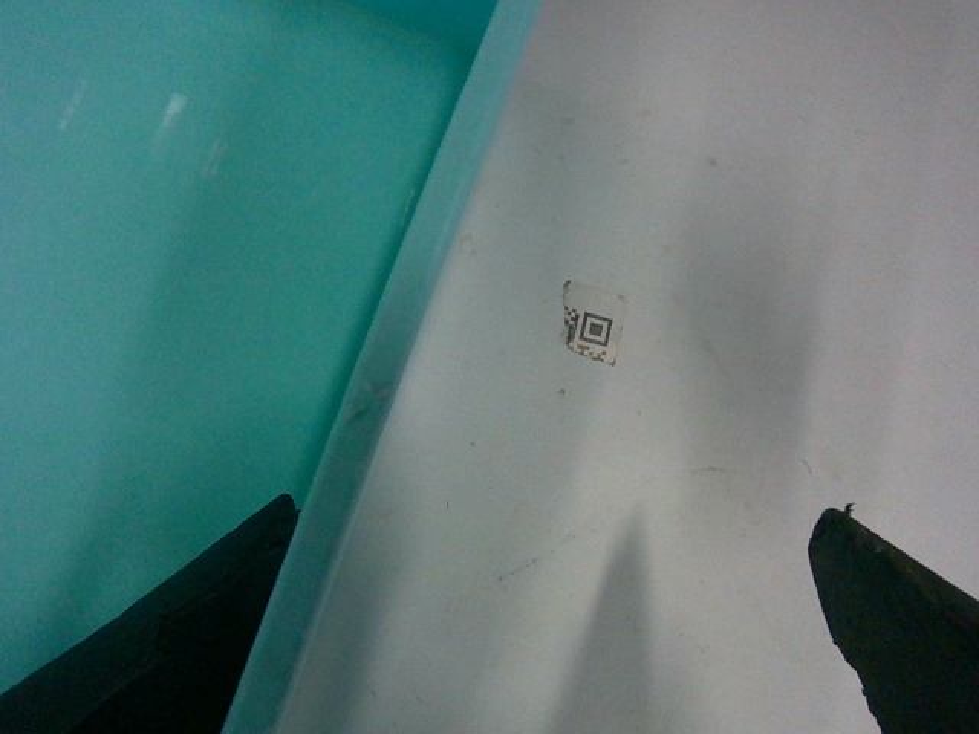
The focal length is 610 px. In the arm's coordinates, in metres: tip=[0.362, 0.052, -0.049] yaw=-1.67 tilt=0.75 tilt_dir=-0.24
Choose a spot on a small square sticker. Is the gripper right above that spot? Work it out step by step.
Small square sticker: pixel (592, 324)
Spot straight below the gripper: (514, 517)
Offset right in the image ≈ 0.019 m
Offset up in the image ≈ 0.048 m
Image right, in the arm's axes = (cos(yaw), sin(yaw)) = (cos(-1.67), sin(-1.67)) = (-0.099, -0.995)
Image up, in the arm's axes = (-sin(yaw), cos(yaw)) = (0.995, -0.099)
Move = offset right × image right + offset up × image up = 0.019 × (-0.099, -0.995) + 0.048 × (0.995, -0.099) = (0.046, -0.024) m
Target = tip + move = (0.362, 0.052) + (0.046, -0.024) = (0.408, 0.028) m
Length of the move = √(0.046² + (-0.024)²) = 0.052 m
Lined up (within 0.02 m)? 0.052 ≥ 0.02, so no
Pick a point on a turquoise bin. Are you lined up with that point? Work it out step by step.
Turquoise bin: pixel (201, 276)
Spot straight below the gripper: (514, 517)
Offset right in the image ≈ -0.077 m
Offset up in the image ≈ 0.056 m
Image right, in the arm's axes = (cos(yaw), sin(yaw)) = (cos(-1.67), sin(-1.67)) = (-0.099, -0.995)
Image up, in the arm's axes = (-sin(yaw), cos(yaw)) = (0.995, -0.099)
Move = offset right × image right + offset up × image up = -0.077 × (-0.099, -0.995) + 0.056 × (0.995, -0.099) = (0.063, 0.071) m
Target = tip + move = (0.362, 0.052) + (0.063, 0.071) = (0.425, 0.123) m
Length of the move = √(0.063² + 0.071²) = 0.095 m
Lined up (within 0.02 m)? 0.095 ≥ 0.02, so no
